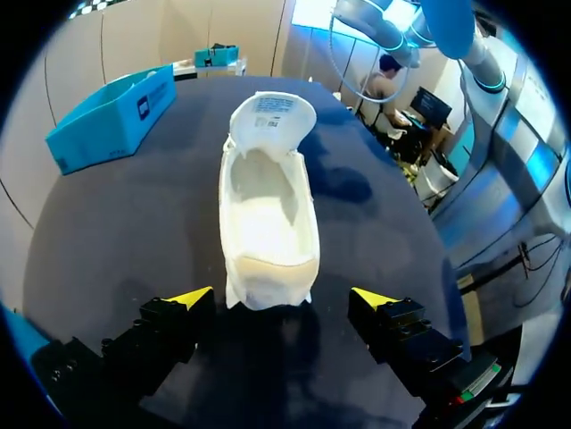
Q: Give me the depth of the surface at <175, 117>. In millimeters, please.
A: It's about 401mm away.
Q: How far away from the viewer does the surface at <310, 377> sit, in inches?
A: Looks like 6.0in.
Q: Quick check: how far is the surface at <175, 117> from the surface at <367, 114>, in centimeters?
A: That's roughly 194.0cm.
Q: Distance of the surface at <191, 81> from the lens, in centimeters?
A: Looks like 62.0cm.
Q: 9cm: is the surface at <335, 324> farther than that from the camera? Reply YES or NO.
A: YES
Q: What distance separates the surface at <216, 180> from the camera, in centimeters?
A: Roughly 28.9cm.
